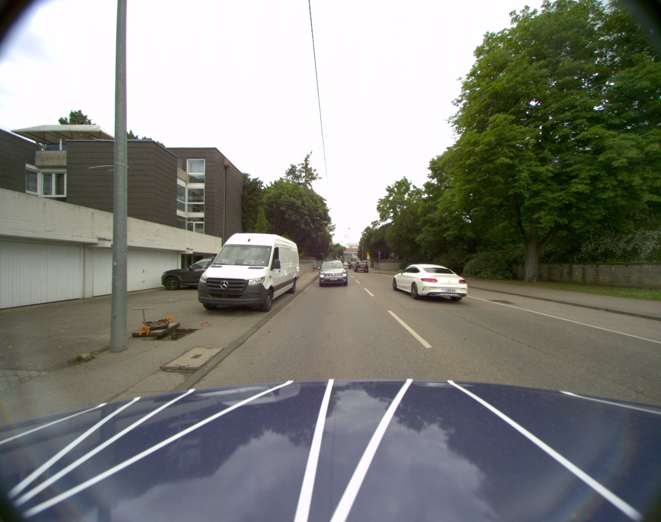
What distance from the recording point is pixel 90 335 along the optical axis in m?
5.14

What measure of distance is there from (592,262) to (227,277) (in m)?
19.8

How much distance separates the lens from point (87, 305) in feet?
28.1

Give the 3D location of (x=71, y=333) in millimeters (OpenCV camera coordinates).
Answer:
(-5897, 1586, 5251)

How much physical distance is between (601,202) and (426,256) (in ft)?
68.3

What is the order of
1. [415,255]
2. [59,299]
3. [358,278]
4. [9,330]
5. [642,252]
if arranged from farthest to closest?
[415,255] → [358,278] → [642,252] → [59,299] → [9,330]

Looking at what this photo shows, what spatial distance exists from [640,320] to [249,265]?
1161 centimetres

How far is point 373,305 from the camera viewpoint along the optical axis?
8.57m

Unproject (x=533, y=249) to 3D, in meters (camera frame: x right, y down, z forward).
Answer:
(13.27, -0.90, 15.31)

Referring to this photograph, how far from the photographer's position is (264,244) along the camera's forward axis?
25.8 ft

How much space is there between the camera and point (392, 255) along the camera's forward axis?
171ft

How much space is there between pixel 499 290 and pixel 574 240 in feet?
18.2

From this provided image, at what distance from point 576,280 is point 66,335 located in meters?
22.7

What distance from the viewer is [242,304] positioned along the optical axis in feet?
20.6

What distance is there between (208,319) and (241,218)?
19.1m

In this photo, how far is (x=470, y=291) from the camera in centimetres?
717

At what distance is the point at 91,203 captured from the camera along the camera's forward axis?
14.5 meters

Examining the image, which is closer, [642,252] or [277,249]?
[277,249]

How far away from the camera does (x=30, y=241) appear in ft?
23.3

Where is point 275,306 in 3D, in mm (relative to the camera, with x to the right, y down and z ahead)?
(-2089, 1590, 8604)

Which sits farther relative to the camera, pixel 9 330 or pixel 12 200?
pixel 12 200

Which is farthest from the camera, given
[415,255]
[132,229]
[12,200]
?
[415,255]

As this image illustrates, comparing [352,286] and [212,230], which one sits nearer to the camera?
[352,286]
